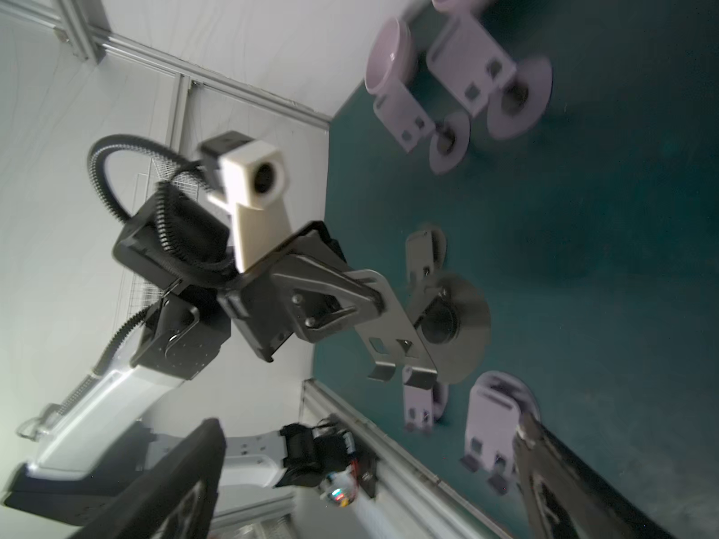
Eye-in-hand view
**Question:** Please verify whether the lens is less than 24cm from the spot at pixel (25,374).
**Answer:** Nope

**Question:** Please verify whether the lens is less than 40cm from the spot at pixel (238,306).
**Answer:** Yep

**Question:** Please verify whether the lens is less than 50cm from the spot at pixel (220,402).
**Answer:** Nope

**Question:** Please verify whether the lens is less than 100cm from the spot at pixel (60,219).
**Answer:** Yep

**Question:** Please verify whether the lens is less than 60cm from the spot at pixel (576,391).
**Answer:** Yep

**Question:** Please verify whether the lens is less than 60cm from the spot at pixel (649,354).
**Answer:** Yep

